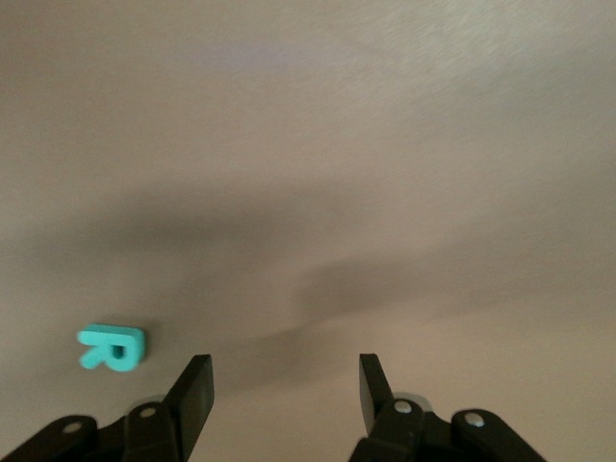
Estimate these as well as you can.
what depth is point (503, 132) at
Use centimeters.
18.4 centimeters.
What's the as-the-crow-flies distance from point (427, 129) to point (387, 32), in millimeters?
50 millimeters.
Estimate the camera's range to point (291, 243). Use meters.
0.202 meters.
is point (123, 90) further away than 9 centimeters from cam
Yes.
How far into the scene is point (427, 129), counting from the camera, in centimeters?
18.5 centimeters.
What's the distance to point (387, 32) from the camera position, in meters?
0.174 meters.
